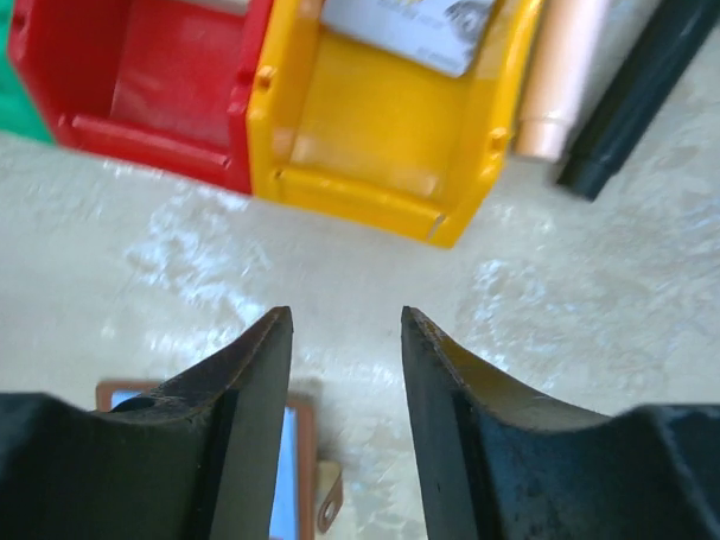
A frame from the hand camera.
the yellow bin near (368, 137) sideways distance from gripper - Right 13 mm
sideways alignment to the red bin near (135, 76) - Left 135 mm
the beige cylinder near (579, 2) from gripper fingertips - 231 mm
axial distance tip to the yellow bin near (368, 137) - 166 mm
